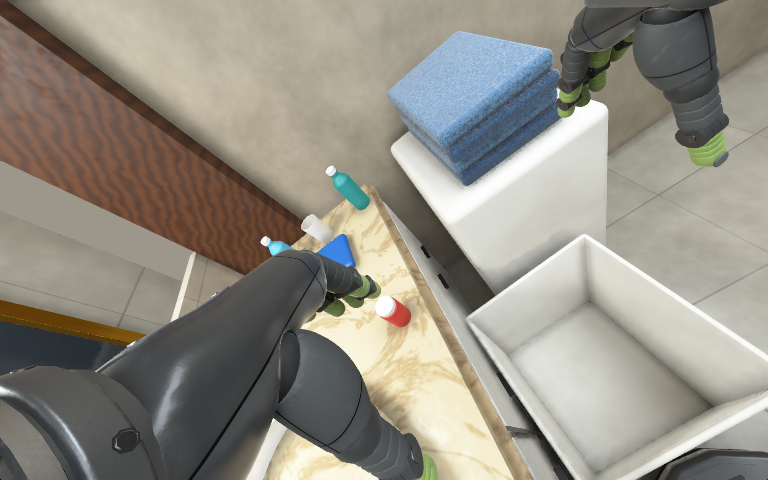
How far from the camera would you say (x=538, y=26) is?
1005mm

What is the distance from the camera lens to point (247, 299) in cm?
9.1

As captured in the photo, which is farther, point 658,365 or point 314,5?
point 658,365

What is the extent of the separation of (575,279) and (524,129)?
684 millimetres

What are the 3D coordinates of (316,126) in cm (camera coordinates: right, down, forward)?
(-24.4, -41.1, 99.6)

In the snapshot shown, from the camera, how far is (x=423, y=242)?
5.175 feet

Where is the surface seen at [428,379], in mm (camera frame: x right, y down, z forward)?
(97, 305, 602)

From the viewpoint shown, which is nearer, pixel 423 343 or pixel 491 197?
pixel 423 343

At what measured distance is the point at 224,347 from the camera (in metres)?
0.071

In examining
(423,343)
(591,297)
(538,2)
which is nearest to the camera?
(423,343)

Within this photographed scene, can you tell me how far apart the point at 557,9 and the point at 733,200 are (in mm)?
1107

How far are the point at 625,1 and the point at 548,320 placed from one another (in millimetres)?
1403

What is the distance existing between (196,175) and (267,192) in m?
0.248

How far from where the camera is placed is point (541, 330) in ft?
4.210

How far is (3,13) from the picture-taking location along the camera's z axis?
59.3 cm

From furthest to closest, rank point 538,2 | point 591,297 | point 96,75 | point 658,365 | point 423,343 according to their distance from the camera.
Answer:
point 591,297 > point 658,365 > point 538,2 > point 96,75 > point 423,343

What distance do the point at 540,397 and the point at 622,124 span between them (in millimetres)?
1438

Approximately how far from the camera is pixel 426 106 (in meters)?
0.742

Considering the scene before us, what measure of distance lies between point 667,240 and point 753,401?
35.08 inches

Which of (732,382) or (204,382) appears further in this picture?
(732,382)

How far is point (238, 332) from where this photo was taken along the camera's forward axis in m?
0.077

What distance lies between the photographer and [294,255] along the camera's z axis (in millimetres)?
128

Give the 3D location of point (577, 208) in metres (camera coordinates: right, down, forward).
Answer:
(0.617, -0.100, 0.877)
